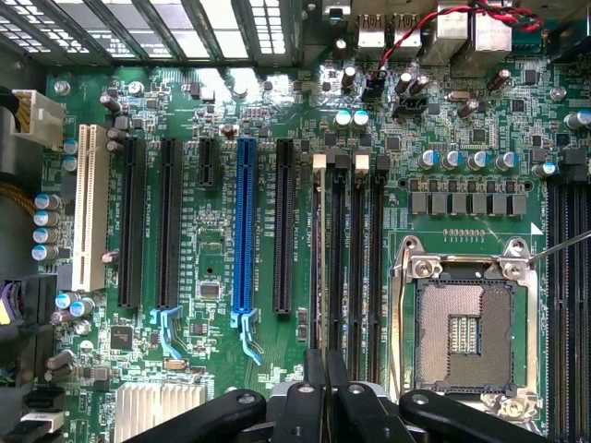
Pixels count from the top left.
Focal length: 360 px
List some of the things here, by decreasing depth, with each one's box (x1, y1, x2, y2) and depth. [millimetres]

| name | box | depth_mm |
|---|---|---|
| cylindrical capacitor | [45, 350, 74, 371] | 192 |
| cylindrical capacitor | [32, 228, 59, 245] | 190 |
| cylindrical capacitor | [69, 297, 95, 317] | 190 |
| black RAM slot | [118, 138, 146, 308] | 190 |
| black RAM slot | [155, 138, 182, 309] | 189 |
| cylindrical capacitor | [100, 94, 121, 114] | 189 |
| cylindrical capacitor | [342, 66, 356, 89] | 189 |
| black expansion slot | [272, 139, 295, 315] | 189 |
| cylindrical capacitor | [334, 110, 352, 129] | 189 |
| cylindrical capacitor | [563, 110, 591, 130] | 188 |
| cylindrical capacitor | [352, 111, 369, 131] | 188 |
| cylindrical capacitor | [417, 150, 438, 170] | 188 |
| cylindrical capacitor | [457, 99, 479, 118] | 187 |
| cylindrical capacitor | [394, 72, 412, 94] | 186 |
| cylindrical capacitor | [466, 151, 487, 171] | 186 |
| cylindrical capacitor | [495, 152, 517, 172] | 185 |
| cylindrical capacitor | [408, 76, 428, 95] | 185 |
| cylindrical capacitor | [532, 162, 558, 179] | 185 |
| white PCI slot | [71, 125, 110, 292] | 184 |
| cylindrical capacitor | [487, 69, 511, 91] | 183 |

